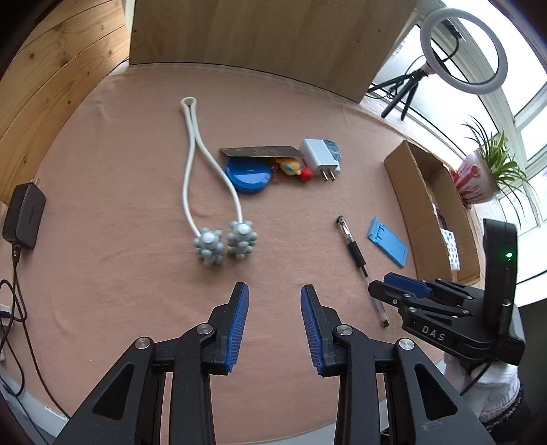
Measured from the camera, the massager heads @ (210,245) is 16.4cm away.
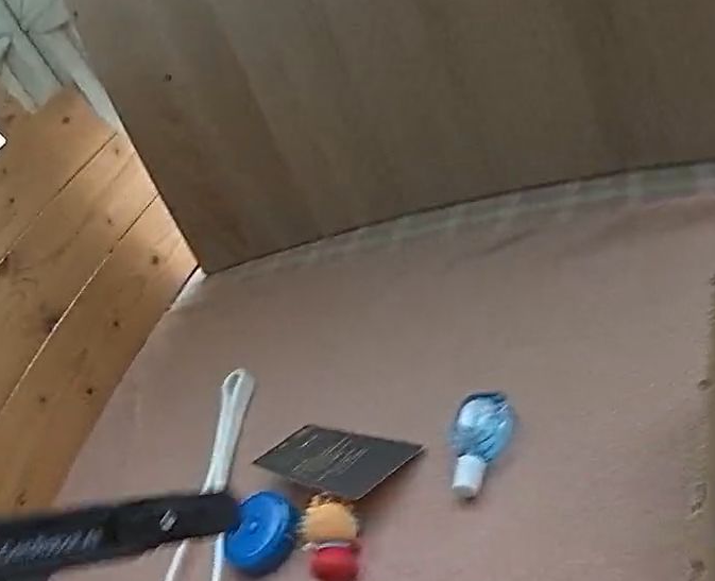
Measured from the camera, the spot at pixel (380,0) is 47.0cm away.
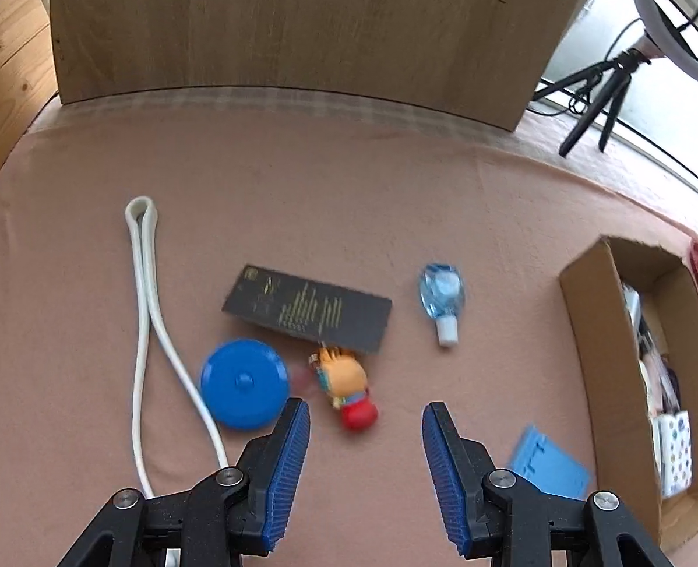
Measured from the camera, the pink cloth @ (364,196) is 29.5cm away.
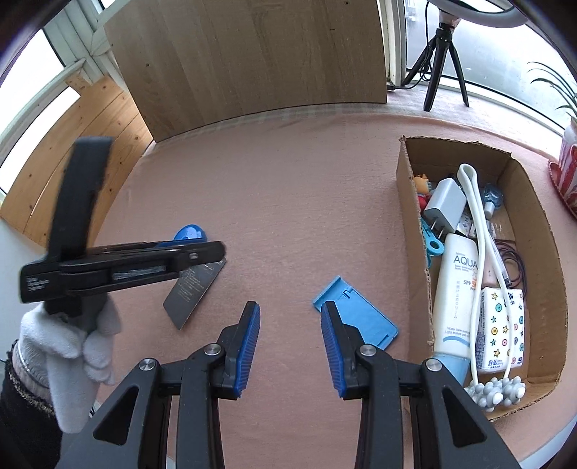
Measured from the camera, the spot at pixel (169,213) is 31.0cm away.
